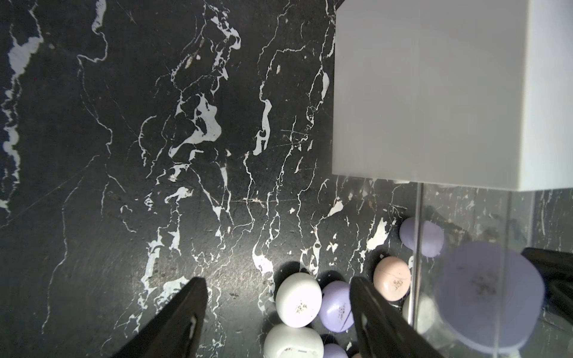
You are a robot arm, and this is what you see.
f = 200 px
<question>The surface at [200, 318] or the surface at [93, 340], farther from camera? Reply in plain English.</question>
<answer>The surface at [93, 340], I'd say.</answer>
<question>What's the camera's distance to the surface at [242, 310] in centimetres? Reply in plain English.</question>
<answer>20.2 centimetres, roughly.</answer>
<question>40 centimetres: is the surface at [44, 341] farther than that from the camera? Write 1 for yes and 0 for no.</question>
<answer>0</answer>
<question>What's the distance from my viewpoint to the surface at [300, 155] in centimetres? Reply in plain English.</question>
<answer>The camera is 21.4 centimetres from the surface at [300, 155].</answer>
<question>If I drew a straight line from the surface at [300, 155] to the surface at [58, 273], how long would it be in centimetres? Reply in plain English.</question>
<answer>That's roughly 22.0 centimetres.</answer>
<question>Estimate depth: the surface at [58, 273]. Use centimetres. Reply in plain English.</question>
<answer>15.3 centimetres from the camera.</answer>
